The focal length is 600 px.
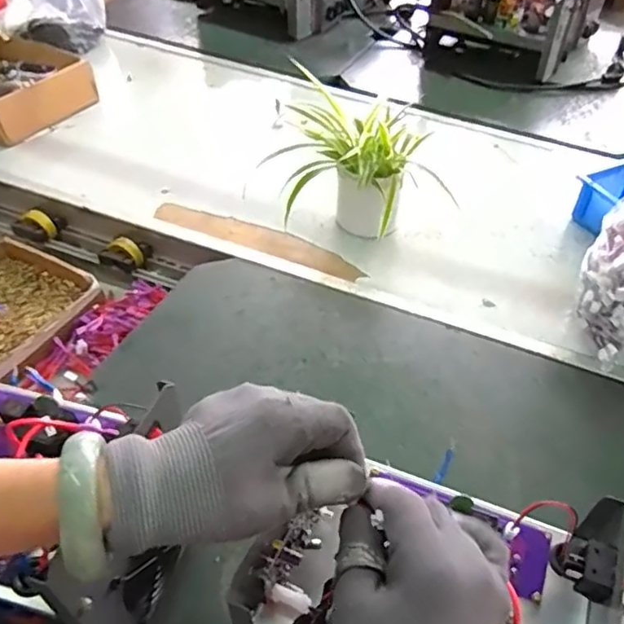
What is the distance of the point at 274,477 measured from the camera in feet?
0.95

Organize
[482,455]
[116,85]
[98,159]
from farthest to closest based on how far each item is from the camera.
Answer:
[116,85]
[98,159]
[482,455]

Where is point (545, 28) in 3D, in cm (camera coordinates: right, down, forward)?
(47.6, -57.1, 124.0)

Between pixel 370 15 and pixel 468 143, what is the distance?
0.65m

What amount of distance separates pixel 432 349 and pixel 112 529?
19.72 inches

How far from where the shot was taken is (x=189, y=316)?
29.72 inches

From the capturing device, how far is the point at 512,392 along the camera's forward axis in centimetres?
68.1

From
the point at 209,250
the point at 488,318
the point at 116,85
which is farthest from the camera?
the point at 116,85

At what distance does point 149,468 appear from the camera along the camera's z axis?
28.6 cm

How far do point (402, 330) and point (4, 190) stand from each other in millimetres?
664

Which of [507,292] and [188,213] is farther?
[188,213]

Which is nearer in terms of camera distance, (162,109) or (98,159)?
(98,159)

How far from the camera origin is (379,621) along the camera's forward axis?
259 mm

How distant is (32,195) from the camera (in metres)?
0.99

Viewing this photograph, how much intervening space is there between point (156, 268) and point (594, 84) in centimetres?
97.0

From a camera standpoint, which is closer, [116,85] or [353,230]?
[353,230]

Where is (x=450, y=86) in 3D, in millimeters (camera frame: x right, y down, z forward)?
(292, -463, 1276)

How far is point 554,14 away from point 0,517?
1268 millimetres

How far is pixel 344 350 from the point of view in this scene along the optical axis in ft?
2.33

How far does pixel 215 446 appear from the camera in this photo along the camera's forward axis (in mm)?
290

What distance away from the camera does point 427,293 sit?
78.2cm

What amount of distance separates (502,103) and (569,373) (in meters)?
0.73

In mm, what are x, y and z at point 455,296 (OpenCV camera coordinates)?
(191, -20, 784)
